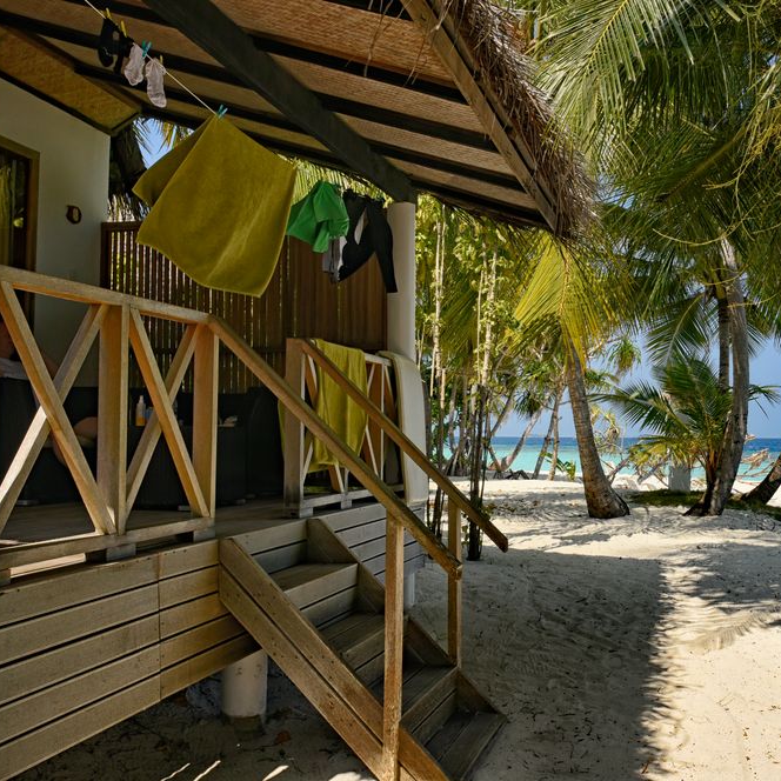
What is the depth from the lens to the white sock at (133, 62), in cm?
410.2
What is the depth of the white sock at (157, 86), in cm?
427.7
